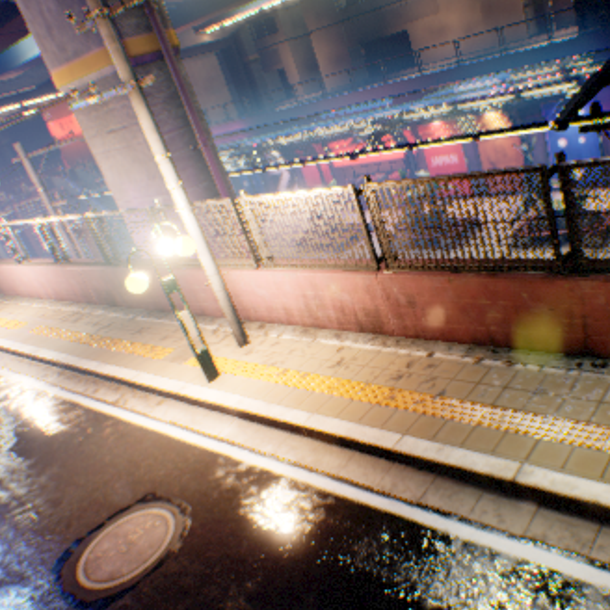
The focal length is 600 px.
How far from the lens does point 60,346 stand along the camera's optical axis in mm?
13035

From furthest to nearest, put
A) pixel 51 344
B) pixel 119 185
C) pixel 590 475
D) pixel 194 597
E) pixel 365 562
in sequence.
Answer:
pixel 119 185, pixel 51 344, pixel 194 597, pixel 365 562, pixel 590 475

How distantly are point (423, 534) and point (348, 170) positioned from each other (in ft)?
116

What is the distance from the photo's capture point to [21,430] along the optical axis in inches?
409

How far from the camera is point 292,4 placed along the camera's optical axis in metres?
63.8

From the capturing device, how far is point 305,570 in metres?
5.41

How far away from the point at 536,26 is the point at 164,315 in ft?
156

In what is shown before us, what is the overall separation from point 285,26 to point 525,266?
210ft

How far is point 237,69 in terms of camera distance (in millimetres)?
54321

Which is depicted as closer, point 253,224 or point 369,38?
point 253,224

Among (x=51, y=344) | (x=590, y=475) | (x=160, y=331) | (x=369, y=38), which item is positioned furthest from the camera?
(x=369, y=38)

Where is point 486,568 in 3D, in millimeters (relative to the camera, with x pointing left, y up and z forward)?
(-1484, -2142, 4699)

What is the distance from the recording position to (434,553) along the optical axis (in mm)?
5028

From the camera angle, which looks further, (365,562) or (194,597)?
(194,597)

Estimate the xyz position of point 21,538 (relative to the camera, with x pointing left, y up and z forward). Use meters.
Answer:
(3.30, -2.76, 7.53)

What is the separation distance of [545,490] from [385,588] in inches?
62.4

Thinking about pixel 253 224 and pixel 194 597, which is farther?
pixel 253 224

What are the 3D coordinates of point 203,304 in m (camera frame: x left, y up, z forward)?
(1.83, 0.01, 11.46)

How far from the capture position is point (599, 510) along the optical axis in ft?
15.1

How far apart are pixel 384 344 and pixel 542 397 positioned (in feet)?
8.66

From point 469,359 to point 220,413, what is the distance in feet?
11.7

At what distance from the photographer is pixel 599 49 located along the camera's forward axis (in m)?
25.0

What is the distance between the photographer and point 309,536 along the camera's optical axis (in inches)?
227
